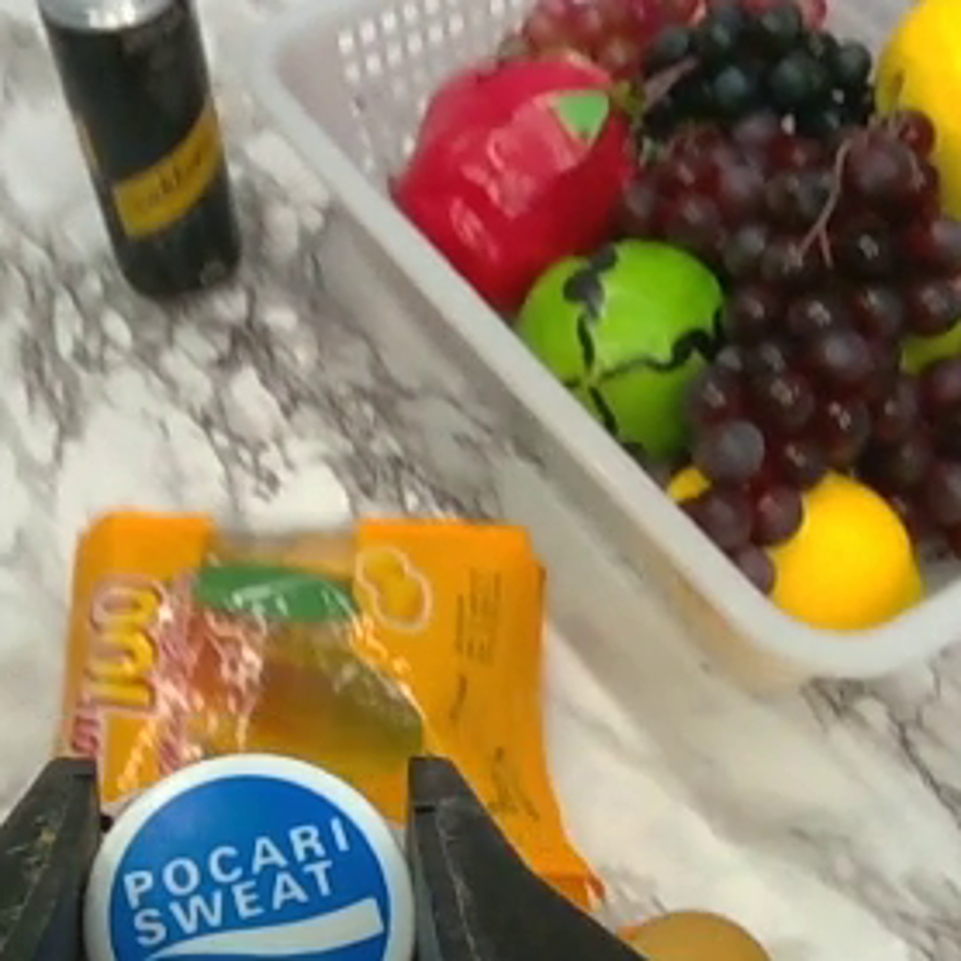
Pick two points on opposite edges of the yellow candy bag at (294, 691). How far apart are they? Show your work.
Real span: about 15.2 cm
Edge pixels: (69, 669), (536, 716)
Span in pixels = sqrt((536 - 69)^2 + (716 - 669)^2) = 469 px
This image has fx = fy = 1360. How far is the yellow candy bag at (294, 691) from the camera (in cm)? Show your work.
Depth = focal length * real span / span in pixels = 1360 * 15.2 / 469 = 44.1 cm
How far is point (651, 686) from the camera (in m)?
0.49
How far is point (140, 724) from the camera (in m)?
0.42
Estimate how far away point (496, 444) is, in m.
0.55
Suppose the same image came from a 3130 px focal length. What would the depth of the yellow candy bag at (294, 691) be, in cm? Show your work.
Depth = focal length * real span / span in pixels = 3130 * 15.2 / 469 = 101.4 cm
